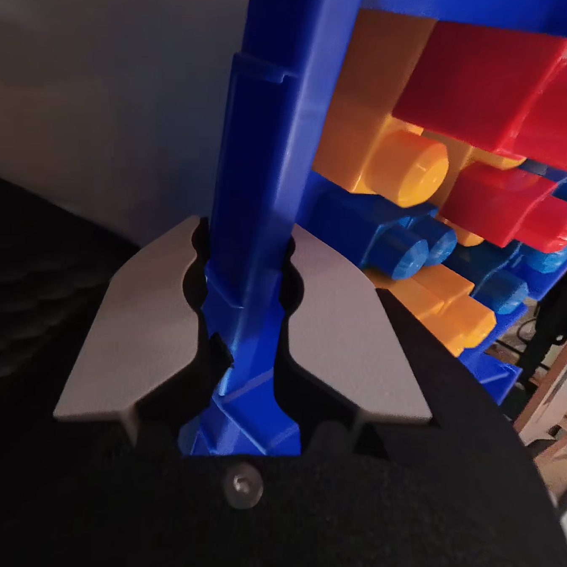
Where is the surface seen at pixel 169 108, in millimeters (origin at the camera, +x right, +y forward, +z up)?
(-57, 155, 87)

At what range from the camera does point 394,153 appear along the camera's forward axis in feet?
0.41

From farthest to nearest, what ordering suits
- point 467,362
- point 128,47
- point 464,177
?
point 467,362
point 464,177
point 128,47

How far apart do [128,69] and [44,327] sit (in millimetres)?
127

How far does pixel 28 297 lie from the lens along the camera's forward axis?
0.14 m

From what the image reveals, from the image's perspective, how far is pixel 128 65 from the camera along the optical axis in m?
0.14

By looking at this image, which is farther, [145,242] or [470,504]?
[145,242]

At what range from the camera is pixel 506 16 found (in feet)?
0.57

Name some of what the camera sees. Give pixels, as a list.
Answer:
- blocks (486, 158)

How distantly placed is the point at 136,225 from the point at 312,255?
0.11m

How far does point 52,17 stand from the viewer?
0.11 metres

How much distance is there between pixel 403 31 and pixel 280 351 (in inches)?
4.45

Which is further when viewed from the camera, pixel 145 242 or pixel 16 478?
pixel 145 242

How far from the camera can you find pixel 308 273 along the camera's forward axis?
0.327ft

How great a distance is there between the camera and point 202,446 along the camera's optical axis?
0.690 ft

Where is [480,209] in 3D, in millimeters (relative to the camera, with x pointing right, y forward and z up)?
(97, 181, 38)

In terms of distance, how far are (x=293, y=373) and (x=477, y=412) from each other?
0.03 m

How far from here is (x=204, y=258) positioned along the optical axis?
12.3cm
